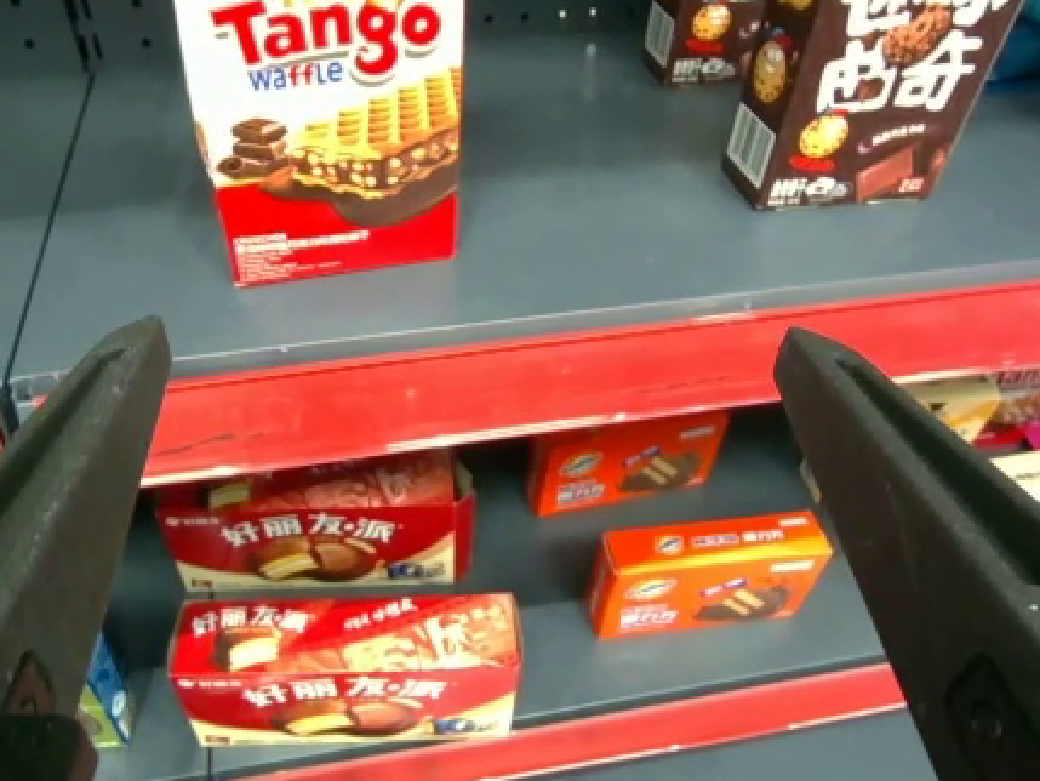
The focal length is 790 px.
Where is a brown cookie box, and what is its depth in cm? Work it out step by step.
Location: (893, 6)
Edge pixels: (762, 32), (977, 91)
Apparent size = √((977 − 762)² + (91 − 32)²) = 223 px
Physical size ≈ 9.5 cm
Depth = focal length × physical size / apparent size = 790 × 9.5 / 223 = 33.7 cm
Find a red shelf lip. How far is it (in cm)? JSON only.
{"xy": [258, 420], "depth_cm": 29.8}
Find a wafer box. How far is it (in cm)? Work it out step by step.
Location: (360, 670)
Edge pixels: (168, 675), (519, 664)
Apparent size = √((519 − 168)² + (675 − 664)²) = 351 px
Physical size ≈ 22.1 cm
Depth = focal length × physical size / apparent size = 790 × 22.1 / 351 = 49.7 cm
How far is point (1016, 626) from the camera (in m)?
0.072
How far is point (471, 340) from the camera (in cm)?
31.4
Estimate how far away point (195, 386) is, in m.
0.289
